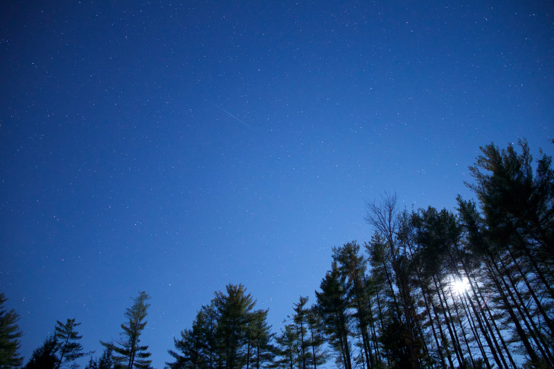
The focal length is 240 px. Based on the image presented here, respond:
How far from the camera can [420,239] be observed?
18766 millimetres

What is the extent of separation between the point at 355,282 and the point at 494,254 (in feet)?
32.0

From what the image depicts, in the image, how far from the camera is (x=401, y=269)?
10859 mm

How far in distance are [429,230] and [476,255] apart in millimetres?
3297

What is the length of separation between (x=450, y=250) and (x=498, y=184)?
270 inches

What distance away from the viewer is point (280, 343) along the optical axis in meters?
25.0

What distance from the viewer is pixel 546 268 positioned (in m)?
13.3

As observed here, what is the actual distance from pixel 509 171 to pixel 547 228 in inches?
131

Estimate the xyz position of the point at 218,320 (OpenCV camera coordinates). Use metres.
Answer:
(-5.64, 13.15, 23.33)

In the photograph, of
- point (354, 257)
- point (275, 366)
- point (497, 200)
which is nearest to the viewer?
point (497, 200)

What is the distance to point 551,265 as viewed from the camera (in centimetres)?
1306

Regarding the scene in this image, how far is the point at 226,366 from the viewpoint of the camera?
20953mm

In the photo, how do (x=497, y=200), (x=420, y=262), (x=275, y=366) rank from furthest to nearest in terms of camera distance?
1. (x=275, y=366)
2. (x=420, y=262)
3. (x=497, y=200)

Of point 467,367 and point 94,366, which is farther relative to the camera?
point 94,366

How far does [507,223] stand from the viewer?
14031mm

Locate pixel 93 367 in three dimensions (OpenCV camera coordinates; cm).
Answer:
(-1654, 1651, 2186)

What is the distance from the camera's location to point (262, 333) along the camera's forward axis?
23.7 metres

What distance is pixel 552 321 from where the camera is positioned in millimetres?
13562

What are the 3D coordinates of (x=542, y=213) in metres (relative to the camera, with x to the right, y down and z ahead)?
(14.07, 1.54, 12.82)

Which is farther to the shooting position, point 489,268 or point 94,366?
point 94,366

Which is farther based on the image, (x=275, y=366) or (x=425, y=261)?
(x=275, y=366)

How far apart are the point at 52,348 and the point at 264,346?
20679 millimetres

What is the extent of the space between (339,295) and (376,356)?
6.53 metres
